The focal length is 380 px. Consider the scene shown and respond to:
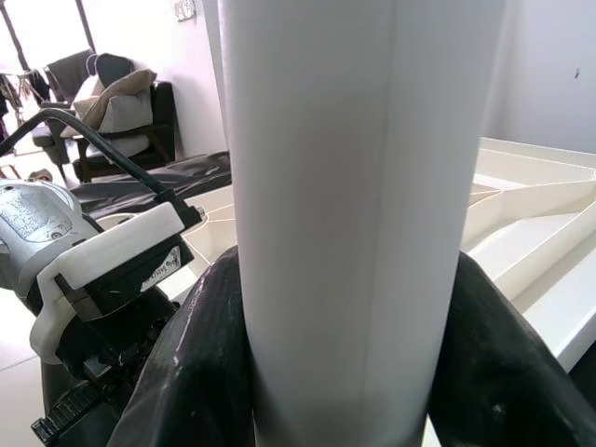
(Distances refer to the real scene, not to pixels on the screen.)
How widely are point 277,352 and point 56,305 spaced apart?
15.5 centimetres

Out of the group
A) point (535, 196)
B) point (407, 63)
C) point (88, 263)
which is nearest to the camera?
point (407, 63)

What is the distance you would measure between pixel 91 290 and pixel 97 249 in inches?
0.61

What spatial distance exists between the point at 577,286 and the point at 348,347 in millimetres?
235

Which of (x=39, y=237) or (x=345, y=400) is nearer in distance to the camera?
(x=345, y=400)

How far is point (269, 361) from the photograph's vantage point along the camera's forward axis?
6.0cm

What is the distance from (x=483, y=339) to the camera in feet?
0.184

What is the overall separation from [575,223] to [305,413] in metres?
0.294

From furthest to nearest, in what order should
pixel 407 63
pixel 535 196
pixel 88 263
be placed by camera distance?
1. pixel 535 196
2. pixel 88 263
3. pixel 407 63

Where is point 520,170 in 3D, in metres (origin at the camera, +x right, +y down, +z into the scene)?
(0.253, -0.052, 0.424)

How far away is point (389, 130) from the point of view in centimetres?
5.3

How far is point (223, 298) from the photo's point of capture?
0.062 m

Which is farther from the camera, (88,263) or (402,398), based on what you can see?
(88,263)

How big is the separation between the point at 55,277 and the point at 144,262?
32 mm

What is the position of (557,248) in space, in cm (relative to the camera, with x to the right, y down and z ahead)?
(18.0, 2.2, 25.7)

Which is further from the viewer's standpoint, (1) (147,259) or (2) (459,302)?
(1) (147,259)

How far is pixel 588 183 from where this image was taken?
1.142 ft

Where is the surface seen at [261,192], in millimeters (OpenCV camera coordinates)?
(-5, -4, 55)

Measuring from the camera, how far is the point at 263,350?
60mm

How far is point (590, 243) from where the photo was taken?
0.263m

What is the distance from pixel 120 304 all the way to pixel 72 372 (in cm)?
6.5

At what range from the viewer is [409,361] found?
0.058 metres

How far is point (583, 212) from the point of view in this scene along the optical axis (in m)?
0.279
